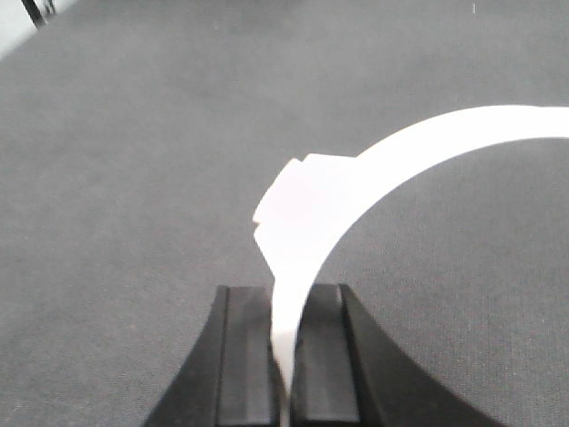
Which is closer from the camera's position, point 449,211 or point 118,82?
point 449,211

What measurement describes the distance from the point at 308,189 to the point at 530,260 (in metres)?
0.319

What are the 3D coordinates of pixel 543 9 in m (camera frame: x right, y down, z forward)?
(0.365, -0.289, 0.628)

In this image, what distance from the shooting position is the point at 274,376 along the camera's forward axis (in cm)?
8.7

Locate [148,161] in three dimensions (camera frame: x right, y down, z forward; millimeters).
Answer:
(-160, -61, 525)

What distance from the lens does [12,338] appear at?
38.5cm

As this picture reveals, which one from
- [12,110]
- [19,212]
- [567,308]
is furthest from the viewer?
[12,110]

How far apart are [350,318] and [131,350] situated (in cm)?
30.9

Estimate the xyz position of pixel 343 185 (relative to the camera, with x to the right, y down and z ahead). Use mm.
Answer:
(14, -7, 110)

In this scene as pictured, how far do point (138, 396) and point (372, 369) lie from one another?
0.992 ft

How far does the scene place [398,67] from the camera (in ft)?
1.932

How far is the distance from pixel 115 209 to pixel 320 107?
27.0 centimetres

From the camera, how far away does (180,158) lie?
52.3 centimetres

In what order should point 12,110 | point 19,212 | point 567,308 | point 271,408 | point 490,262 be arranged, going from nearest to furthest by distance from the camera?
point 271,408 < point 567,308 < point 490,262 < point 19,212 < point 12,110

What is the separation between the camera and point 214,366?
8.6cm

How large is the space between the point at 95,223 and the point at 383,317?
11.99 inches

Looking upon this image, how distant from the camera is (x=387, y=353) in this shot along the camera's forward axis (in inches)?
3.38

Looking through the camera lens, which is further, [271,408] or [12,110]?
[12,110]

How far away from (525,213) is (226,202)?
280mm

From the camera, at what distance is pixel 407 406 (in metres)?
0.071

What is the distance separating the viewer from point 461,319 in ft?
1.115

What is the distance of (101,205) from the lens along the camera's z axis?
48.5cm

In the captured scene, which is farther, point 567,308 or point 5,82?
point 5,82
